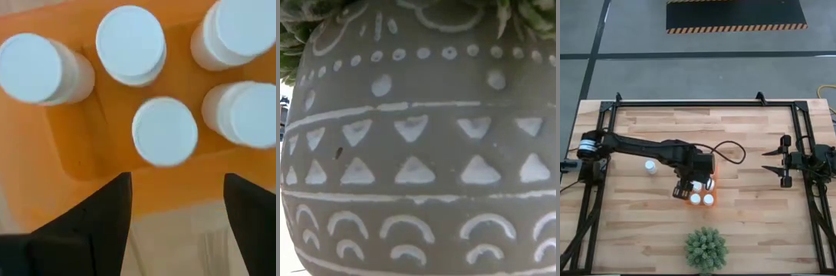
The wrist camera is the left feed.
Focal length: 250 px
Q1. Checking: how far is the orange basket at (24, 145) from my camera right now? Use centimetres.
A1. 21.7 centimetres

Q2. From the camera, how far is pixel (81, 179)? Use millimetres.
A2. 219 millimetres

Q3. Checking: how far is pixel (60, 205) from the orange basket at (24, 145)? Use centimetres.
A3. 6.1 centimetres

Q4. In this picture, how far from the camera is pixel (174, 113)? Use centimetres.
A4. 13.5 centimetres

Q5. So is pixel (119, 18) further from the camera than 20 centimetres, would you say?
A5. No

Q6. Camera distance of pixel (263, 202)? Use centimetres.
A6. 7.3 centimetres

